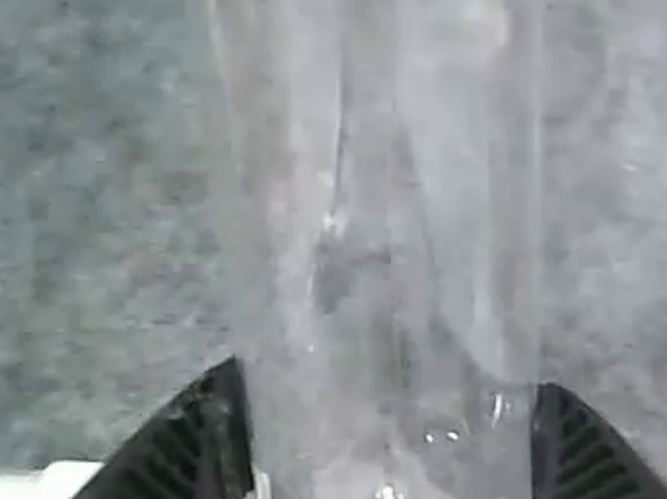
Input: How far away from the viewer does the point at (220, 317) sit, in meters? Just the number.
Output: 0.150
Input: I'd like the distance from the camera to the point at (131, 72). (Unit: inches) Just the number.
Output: 5.5
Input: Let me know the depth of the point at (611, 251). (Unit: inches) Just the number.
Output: 5.6
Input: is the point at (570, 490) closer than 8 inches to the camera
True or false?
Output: True.
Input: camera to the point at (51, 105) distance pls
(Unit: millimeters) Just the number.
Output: 141
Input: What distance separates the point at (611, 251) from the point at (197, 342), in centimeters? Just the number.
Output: 7.2
